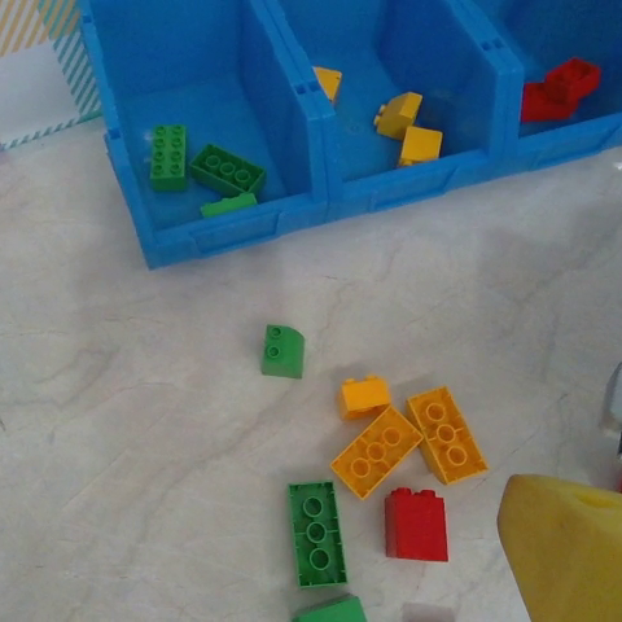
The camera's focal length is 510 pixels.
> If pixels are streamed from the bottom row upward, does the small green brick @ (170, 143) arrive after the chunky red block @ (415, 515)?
yes
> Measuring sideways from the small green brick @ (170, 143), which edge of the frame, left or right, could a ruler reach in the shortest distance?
left
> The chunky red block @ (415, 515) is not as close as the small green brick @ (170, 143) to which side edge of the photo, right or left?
left
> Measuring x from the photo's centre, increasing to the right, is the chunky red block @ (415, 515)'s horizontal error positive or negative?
positive
